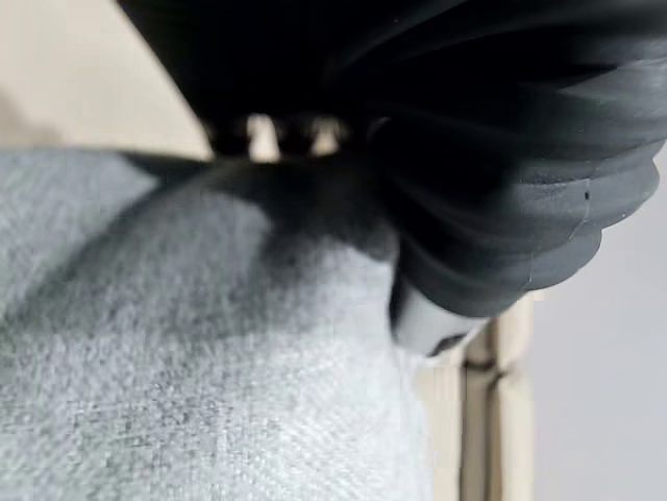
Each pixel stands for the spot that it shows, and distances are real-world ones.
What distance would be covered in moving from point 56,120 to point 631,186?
0.222 meters

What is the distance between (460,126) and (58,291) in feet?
0.279

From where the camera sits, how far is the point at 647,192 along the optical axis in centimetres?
6.6

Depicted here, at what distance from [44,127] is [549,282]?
0.217m

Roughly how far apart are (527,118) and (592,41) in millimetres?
12

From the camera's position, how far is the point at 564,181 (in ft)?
0.195

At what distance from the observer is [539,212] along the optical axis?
2.38 inches

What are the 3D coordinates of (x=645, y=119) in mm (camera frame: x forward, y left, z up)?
(51, -48, 24)

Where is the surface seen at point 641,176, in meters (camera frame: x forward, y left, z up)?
(0.063, -0.059, 0.018)

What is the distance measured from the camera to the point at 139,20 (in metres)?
0.077

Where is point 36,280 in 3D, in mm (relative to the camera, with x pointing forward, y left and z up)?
(68, 63, -2)

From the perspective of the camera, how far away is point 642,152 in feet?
0.196

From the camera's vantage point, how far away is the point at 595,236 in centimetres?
7.2

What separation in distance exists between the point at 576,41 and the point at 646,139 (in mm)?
22

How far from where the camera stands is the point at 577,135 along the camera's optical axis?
0.172 feet

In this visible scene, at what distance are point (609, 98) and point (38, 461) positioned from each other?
10.5 cm

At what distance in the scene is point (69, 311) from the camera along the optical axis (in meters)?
0.065

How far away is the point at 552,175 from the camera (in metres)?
0.058
